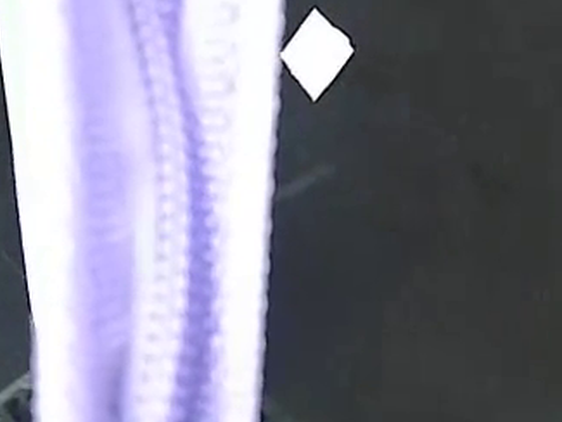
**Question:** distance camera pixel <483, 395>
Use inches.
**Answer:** 11.7 inches.

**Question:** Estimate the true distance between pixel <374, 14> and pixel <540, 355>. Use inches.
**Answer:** 5.5 inches.

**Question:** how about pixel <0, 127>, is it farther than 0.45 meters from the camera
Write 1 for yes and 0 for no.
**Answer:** 0

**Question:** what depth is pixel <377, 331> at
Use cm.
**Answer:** 28.6 centimeters.

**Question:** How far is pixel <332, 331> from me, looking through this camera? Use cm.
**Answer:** 28.0 centimeters.

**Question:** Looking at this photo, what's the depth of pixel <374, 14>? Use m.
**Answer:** 0.287 meters.

